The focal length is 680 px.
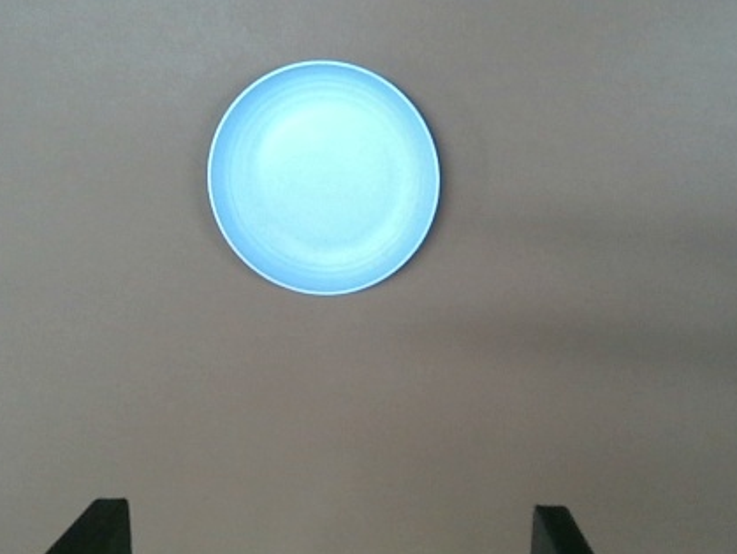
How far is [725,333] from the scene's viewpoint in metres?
0.62

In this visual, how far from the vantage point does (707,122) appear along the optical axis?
58.0 cm

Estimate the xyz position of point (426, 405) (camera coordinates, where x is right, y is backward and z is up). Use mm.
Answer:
(56, -655, -124)

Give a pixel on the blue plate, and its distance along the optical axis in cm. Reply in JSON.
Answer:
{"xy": [324, 176], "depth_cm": 60.2}

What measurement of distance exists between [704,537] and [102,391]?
617mm

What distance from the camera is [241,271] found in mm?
633

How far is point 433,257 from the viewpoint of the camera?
2.033 feet

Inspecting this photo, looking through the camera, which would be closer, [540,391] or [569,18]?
[569,18]

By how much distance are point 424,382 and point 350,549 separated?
200mm

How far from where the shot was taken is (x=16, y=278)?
646 mm

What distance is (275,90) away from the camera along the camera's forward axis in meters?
0.58

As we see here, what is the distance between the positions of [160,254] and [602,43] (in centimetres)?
43.0

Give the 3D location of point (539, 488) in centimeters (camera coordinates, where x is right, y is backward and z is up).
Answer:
(16.9, -66.9, -20.9)

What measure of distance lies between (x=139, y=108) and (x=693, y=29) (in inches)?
18.77

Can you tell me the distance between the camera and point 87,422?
67.8cm

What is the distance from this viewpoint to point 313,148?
0.60 meters

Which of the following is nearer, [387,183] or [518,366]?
[387,183]

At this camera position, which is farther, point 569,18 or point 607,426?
point 607,426
